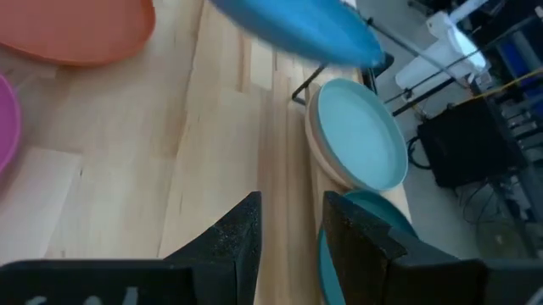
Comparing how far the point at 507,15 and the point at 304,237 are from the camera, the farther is the point at 507,15.
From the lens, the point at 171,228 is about 30 cm away.
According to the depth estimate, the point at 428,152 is 244 cm from the camera.
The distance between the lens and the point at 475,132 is 215 cm.
